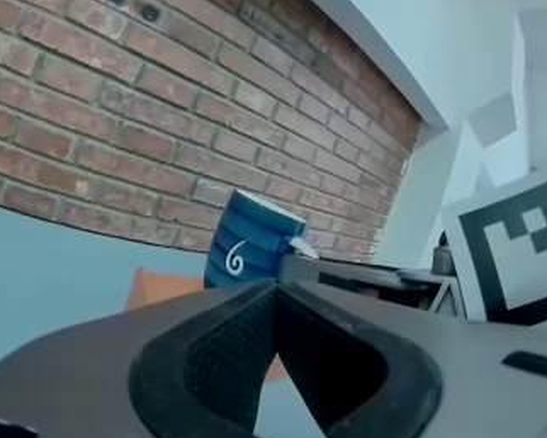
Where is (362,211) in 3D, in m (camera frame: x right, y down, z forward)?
(0.323, -0.021, 0.913)

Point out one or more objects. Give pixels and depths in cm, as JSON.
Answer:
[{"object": "cup", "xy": [255, 235], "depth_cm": 19.1}]

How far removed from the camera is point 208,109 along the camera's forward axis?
0.478 m

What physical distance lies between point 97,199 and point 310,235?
57.6 centimetres

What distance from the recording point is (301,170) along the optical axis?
2.222ft

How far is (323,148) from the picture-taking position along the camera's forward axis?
0.696 metres

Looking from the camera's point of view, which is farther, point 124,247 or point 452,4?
point 452,4

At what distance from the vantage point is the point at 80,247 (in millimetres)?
389

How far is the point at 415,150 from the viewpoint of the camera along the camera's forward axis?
985mm

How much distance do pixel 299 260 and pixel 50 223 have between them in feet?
1.565

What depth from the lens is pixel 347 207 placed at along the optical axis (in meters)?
0.853

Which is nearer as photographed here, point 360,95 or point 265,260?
point 265,260

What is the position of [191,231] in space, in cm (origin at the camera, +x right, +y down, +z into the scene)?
(-18.2, 3.2, 56.4)

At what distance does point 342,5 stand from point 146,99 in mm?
475

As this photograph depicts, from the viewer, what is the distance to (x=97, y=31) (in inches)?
12.15

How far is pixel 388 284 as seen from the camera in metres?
0.127

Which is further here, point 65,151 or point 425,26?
point 425,26

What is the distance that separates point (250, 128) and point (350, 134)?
1.158ft
